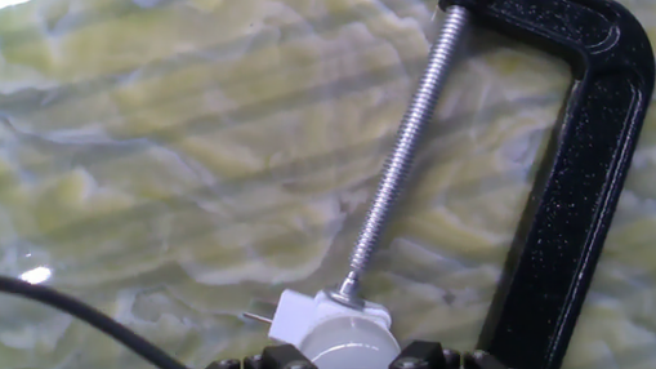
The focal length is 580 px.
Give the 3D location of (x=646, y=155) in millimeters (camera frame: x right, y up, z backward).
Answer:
(189, 17, -336)

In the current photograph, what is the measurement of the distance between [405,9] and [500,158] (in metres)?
0.10

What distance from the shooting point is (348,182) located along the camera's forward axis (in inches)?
13.56

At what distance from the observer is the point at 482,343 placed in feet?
1.08

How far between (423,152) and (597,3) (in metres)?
0.13

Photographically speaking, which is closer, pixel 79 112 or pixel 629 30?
pixel 629 30

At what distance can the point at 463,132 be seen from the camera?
13.49 inches

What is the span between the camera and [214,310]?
34.5 centimetres

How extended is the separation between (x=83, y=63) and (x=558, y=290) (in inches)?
12.06

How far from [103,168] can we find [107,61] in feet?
0.21

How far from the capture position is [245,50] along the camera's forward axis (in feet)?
1.15

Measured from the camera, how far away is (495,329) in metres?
0.33

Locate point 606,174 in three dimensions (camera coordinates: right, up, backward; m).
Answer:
(0.159, 0.006, -0.325)

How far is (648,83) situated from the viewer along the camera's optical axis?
326 millimetres

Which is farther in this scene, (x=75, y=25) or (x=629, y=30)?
(x=75, y=25)

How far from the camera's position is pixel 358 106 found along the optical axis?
34.6cm

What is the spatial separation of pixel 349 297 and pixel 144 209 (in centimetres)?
13.1

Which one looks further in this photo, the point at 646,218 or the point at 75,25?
the point at 75,25

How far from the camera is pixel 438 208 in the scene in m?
0.34

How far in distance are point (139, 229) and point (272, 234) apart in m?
0.08

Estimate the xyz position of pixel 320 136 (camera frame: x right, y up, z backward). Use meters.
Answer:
(-0.005, 0.029, -0.347)
